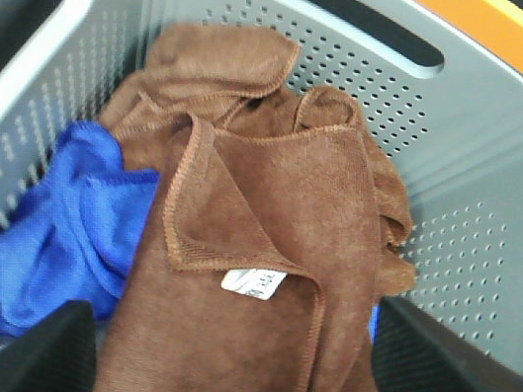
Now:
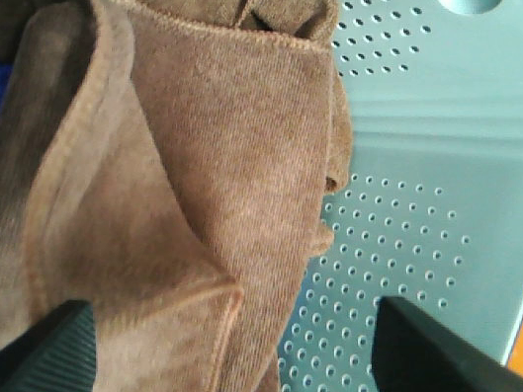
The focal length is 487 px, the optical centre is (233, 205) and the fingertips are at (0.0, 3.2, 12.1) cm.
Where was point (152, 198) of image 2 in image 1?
[244, 224]
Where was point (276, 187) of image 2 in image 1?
[340, 223]
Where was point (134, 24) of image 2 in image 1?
[227, 142]
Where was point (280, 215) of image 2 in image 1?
[348, 241]
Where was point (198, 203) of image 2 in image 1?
[288, 244]
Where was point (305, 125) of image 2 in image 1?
[351, 177]
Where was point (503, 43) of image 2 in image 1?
[467, 85]
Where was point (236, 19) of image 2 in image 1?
[292, 130]
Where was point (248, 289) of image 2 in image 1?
[333, 296]
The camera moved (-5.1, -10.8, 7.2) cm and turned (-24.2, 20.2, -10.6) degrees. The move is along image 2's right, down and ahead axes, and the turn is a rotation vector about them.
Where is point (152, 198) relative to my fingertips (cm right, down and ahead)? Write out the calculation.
Same point in image 1: (244, 224)
Lens distortion: small
Without the rotation = (244, 224) rotated by (24.2, -20.2, 10.6) degrees = (75, -14)
Disparity in y = -14 - 198 = -212 px
Pixels from centre = -14 - 205 = -219 px
Depth = (focal length * move down - pixels from centre * move ahead) / disparity = (487 * (-10.8) - (-219) * 7.2) / (-212) = (-5259.6 - (-1576.8)) / (-212) = -3682.8 / (-212) = 17.4 cm
Right of the camera = (x - centre x) * depth / focal length = (152 - 233) * 17.4 / 487 = -2.9 cm
Down from the camera = (y - centre y) * depth / focal length = (198 - 205) * 17.4 / 487 = -0.3 cm
From the fingertips = (right, down, depth) - fingertips = (-2.9, -0.3, 17.4) - (0.0, 3.2, 12.1) = (-2.9, -3.5, 5.3) cm
Would the fingertips close on that exact spot? no
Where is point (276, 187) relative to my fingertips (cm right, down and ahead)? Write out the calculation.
Same point in image 1: (340, 223)
Lens distortion: small
Without the rotation = (340, 223) rotated by (24.2, -20.2, 10.6) degrees = (181, 12)
Disparity in y = 12 - 187 = -175 px
Pixels from centre = 12 - 205 = -193 px
Depth = (focal length * move down - pixels from centre * move ahead) / disparity = (487 * (-10.8) - (-193) * 7.2) / (-175) = (-5259.6 - (-1389.6)) / (-175) = -3870 / (-175) = 22.1 cm
Right of the camera = (x - centre x) * depth / focal length = (276 - 233) * 22.1 / 487 = 2.0 cm
Down from the camera = (y - centre y) * depth / focal length = (187 - 205) * 22.1 / 487 = -0.8 cm
From the fingertips = (right, down, depth) - fingertips = (2.0, -0.8, 22.1) - (0.0, 3.2, 12.1) = (2.0, -4.0, 10.0) cm
Would the fingertips close on that exact spot? no
